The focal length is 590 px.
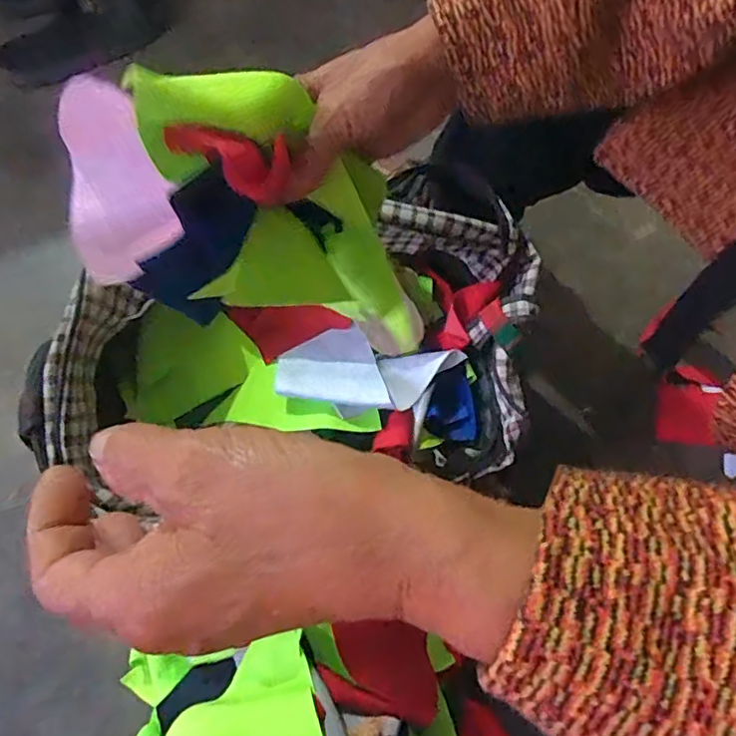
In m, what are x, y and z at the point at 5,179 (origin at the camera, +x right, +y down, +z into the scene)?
(-0.501, -0.261, 0.814)

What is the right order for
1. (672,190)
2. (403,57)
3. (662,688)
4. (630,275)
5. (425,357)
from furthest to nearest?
(630,275) → (425,357) → (672,190) → (403,57) → (662,688)

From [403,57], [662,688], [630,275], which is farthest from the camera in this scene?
[630,275]

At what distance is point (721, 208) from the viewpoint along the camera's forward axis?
387 mm

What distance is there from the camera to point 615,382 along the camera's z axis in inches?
28.11

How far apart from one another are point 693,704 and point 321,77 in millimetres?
314

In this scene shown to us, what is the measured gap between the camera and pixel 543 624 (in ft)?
0.449

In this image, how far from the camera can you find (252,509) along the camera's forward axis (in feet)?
0.474

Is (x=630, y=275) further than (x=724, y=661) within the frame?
Yes

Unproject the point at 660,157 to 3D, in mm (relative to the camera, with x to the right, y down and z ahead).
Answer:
(196, -141, 394)

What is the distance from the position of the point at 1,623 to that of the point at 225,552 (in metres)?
0.602

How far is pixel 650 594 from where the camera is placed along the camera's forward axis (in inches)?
5.54

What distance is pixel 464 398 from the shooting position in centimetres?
59.5

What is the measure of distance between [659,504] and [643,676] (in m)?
0.051

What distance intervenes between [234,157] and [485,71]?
0.476ft

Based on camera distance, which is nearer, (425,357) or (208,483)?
(208,483)

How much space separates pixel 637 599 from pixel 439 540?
4.9cm

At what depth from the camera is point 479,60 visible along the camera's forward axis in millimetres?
316

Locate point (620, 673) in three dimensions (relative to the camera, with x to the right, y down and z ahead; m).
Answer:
(0.058, 0.070, 0.134)

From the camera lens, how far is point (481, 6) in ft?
0.997

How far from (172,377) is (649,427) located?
549 mm

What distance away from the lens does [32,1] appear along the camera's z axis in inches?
37.00
